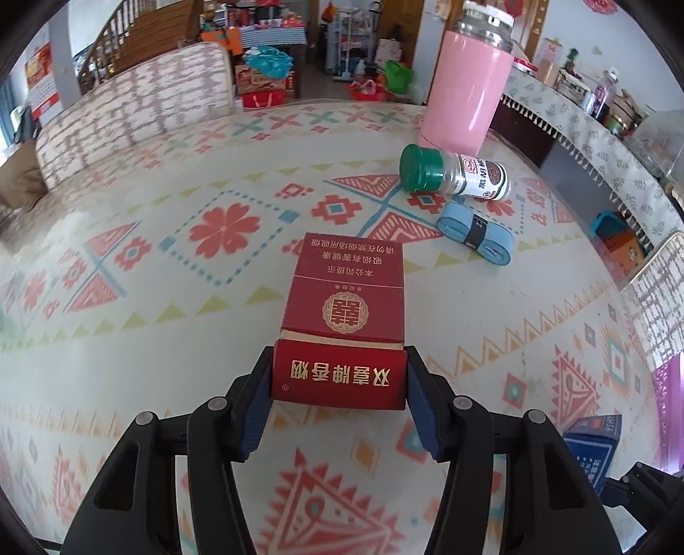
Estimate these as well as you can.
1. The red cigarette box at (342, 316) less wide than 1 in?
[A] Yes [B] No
[B] No
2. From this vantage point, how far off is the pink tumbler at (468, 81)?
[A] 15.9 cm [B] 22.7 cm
[A] 15.9 cm
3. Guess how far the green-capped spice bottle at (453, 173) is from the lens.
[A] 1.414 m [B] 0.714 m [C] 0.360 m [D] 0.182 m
[D] 0.182 m
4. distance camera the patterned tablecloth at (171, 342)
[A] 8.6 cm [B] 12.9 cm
[B] 12.9 cm
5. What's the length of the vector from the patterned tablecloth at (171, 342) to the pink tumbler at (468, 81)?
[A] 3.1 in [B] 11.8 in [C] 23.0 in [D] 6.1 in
[B] 11.8 in
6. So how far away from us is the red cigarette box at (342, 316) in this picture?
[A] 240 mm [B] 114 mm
[B] 114 mm
